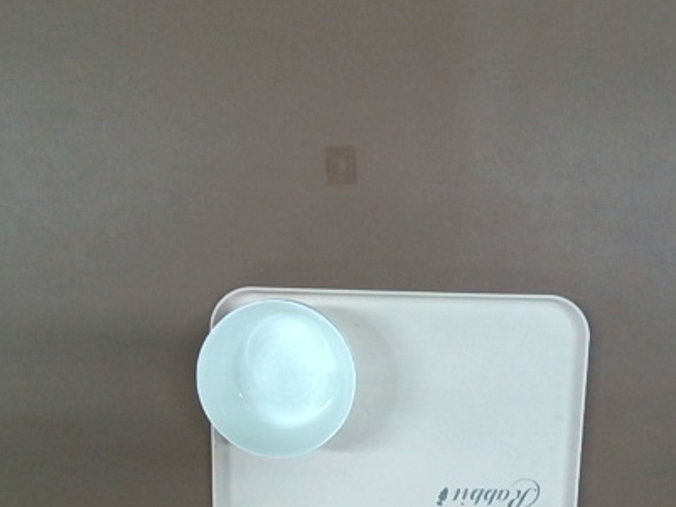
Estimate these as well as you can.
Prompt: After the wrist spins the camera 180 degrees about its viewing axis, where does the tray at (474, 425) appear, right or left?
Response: Left.

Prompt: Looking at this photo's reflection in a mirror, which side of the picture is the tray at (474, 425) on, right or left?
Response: Left.

